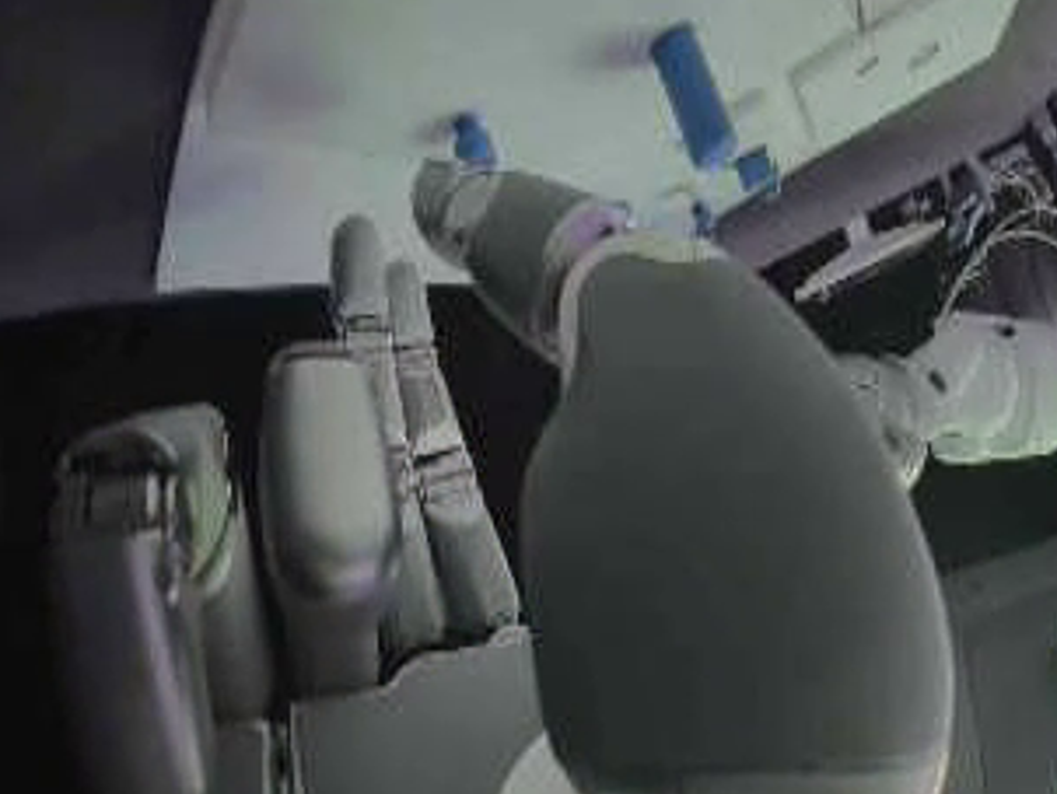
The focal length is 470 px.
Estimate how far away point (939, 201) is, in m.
1.141
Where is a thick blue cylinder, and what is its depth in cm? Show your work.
Location: (680, 54)
Edges: (668, 33), (721, 166)
Apparent span = √((721 - 668)² + (166 - 33)²) = 143 px
True span ≈ 4.1 cm
Depth = focal length · true span / apparent span = 470 · 4.1 / 143 = 13.5 cm
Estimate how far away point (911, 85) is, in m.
0.242
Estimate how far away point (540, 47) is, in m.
0.144
